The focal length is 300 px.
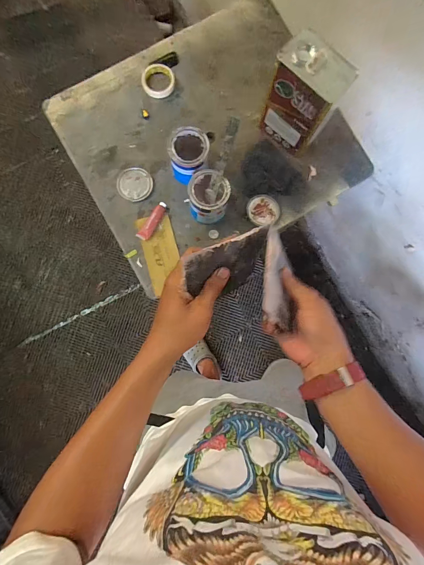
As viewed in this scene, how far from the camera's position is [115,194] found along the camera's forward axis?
2.812 feet

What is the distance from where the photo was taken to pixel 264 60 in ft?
2.900

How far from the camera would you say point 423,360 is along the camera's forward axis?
47.30 inches

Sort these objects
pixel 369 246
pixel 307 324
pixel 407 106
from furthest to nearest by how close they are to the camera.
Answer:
pixel 369 246 > pixel 407 106 > pixel 307 324

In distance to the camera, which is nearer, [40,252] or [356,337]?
[40,252]

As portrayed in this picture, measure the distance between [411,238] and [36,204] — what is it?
1.632 meters

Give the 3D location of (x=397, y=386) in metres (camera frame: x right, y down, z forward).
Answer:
(0.933, 0.524, 1.520)

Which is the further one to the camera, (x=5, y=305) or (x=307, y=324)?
(x=5, y=305)

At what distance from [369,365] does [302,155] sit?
125.2 centimetres

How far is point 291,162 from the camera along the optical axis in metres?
0.893

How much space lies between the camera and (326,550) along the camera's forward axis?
0.222m

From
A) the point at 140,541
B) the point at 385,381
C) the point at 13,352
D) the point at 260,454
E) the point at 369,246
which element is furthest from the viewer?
the point at 385,381

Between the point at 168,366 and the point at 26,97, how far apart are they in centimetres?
190.1

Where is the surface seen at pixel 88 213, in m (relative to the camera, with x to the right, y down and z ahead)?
(-0.616, -0.341, 1.506)

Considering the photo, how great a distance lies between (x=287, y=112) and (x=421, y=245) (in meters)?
0.554

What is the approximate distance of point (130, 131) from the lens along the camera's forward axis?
0.889 meters

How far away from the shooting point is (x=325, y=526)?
244mm

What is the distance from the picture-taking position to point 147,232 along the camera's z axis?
85.2 centimetres

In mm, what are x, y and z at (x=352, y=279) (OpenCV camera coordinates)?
(632, -13, 1361)

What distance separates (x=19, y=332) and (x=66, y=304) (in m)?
0.254

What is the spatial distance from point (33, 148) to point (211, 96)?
3.742 feet

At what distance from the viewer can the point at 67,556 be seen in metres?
0.268
